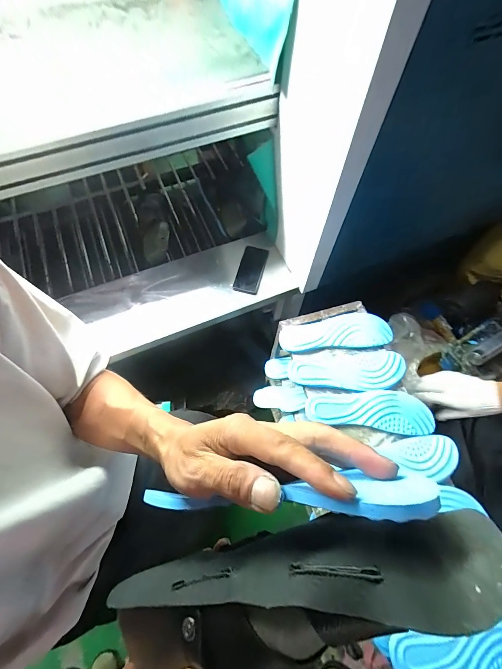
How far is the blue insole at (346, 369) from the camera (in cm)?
61.3
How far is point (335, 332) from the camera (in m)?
0.631
